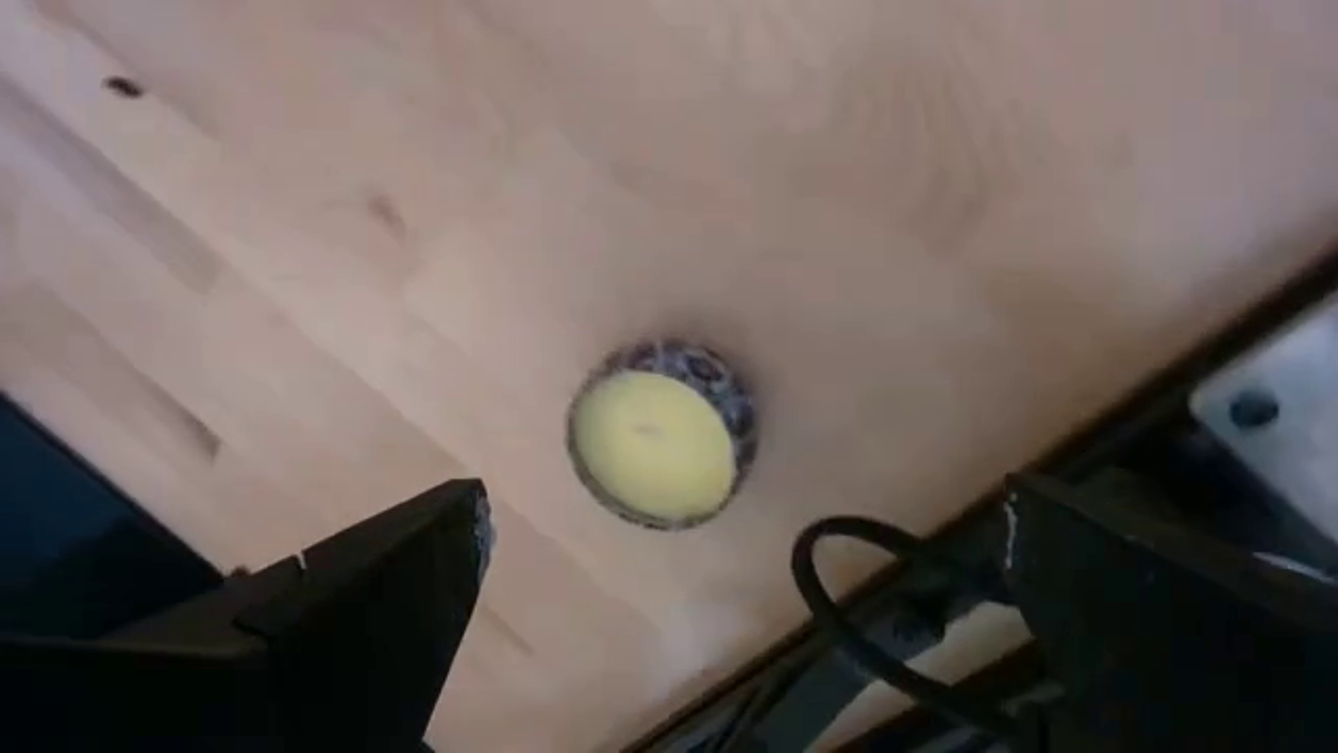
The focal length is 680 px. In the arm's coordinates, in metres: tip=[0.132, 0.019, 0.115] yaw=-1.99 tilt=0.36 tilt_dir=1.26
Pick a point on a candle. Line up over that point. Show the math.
Candle: pixel (659, 436)
Going straight down, the gripper lands at: (843, 302)
Offset right in the image ≈ -0.049 m
Offset up in the image ≈ -0.039 m
Image right, in the arm's axes = (cos(yaw), sin(yaw)) = (cos(-1.99), sin(-1.99)) = (-0.407, -0.913)
Image up, in the arm's axes = (-sin(yaw), cos(yaw)) = (0.913, -0.407)
Move = offset right · image right + offset up · image up = -0.049 · (-0.407, -0.913) + (-0.039) · (0.913, -0.407) = (-0.016, 0.061) m
Goal = tip + move = (0.132, 0.019) + (-0.016, 0.061) = (0.116, 0.080) m
Distance to move = √((-0.016)² + 0.061²) = 0.063 m
Lined up already (within 0.02 m)? 0.063 ≥ 0.02, so no
